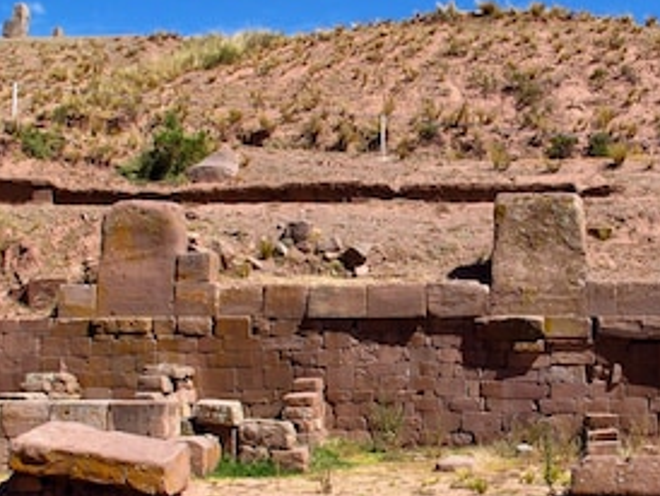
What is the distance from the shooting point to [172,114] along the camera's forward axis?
2768 centimetres

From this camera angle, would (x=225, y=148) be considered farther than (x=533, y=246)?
Yes

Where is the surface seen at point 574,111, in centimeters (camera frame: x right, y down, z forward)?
(586, -326, 2806)

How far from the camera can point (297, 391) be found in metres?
13.8

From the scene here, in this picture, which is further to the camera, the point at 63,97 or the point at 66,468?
the point at 63,97

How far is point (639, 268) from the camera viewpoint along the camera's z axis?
52.6ft

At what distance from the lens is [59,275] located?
59.5 feet

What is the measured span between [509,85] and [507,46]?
333 centimetres

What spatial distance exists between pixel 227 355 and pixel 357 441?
6.33 ft

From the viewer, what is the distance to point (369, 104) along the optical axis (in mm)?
29658

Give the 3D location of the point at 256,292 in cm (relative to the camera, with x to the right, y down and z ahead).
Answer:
(-88, 55, 1431)

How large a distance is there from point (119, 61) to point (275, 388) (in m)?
26.1

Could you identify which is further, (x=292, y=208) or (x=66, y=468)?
(x=292, y=208)

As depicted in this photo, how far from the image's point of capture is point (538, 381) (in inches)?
530

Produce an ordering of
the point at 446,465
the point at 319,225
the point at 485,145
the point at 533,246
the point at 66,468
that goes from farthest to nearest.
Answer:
the point at 485,145, the point at 319,225, the point at 533,246, the point at 446,465, the point at 66,468

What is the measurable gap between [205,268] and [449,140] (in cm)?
1313

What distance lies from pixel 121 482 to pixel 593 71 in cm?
2587

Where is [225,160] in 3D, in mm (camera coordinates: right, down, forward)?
(-2021, -1696, 23634)

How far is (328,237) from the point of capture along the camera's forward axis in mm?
17671

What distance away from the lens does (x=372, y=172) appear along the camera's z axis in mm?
22599

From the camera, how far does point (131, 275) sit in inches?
579

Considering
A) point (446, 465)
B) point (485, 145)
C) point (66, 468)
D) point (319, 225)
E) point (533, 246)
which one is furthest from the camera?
point (485, 145)

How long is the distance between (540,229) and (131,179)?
12227mm
